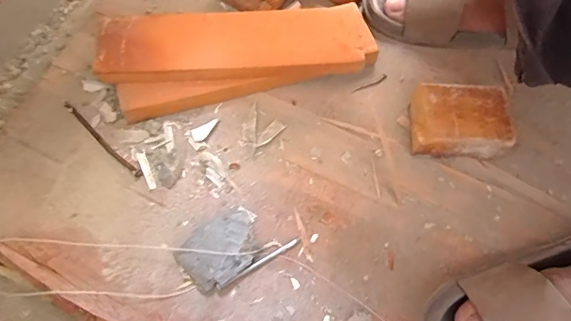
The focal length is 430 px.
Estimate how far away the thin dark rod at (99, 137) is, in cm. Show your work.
Endpoints: (64, 104), (140, 176)
Actual size ≈ 8.9 cm
Size in the image = √((140 − 64)² + (176 − 104)²) = 105 px
Distance from the camera = focal length × actual size ÷ size in the image = 430 × 8.9 ÷ 105 = 36.4 cm
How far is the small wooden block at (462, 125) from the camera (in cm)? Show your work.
Endpoints: (410, 121), (512, 121)
Actual size ≈ 8.6 cm
Size in the image = 512 − 410 = 102 px
Distance from the camera = focal length × actual size ÷ size in the image = 430 × 8.6 ÷ 102 = 36.3 cm
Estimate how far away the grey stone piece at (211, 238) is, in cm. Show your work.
Endpoints: (179, 265), (252, 216)
Actual size ≈ 6.7 cm
Size in the image = √((252 − 179)² + (265 − 216)²) = 88 px
Distance from the camera = focal length × actual size ÷ size in the image = 430 × 6.7 ÷ 88 = 32.7 cm
